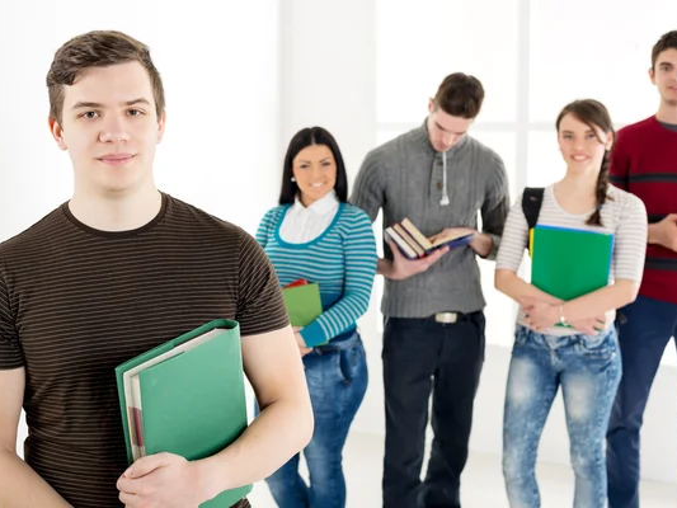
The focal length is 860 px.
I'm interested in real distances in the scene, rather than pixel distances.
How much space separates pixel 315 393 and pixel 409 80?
6.57 ft

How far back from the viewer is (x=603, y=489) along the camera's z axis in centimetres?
273

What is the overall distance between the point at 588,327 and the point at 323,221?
2.89 ft

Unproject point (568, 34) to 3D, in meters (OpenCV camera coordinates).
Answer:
(1.01, -0.96, 3.78)

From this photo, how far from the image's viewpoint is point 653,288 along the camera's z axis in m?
2.96

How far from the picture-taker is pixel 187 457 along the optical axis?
1246 millimetres

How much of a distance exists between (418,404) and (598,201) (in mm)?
930

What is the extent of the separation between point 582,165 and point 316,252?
2.84 feet

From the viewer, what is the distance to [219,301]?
1308 mm

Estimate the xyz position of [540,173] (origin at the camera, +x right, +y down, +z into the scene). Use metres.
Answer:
(0.93, -0.37, 3.96)

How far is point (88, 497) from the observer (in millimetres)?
1290

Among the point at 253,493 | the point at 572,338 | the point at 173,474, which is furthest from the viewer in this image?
the point at 253,493

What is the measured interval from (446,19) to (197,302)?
121 inches

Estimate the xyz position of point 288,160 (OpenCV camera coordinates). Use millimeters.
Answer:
(-160, -302, 2787)

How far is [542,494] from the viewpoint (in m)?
3.61

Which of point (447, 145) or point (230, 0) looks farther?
point (230, 0)

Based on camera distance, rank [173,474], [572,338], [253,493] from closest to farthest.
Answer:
[173,474] < [572,338] < [253,493]

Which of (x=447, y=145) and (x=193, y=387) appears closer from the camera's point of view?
(x=193, y=387)

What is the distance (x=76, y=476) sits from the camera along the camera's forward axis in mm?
1289

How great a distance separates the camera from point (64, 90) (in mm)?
1277

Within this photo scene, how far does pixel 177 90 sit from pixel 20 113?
95 centimetres

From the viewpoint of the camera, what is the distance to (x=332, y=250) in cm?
270

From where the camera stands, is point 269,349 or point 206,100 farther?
point 206,100
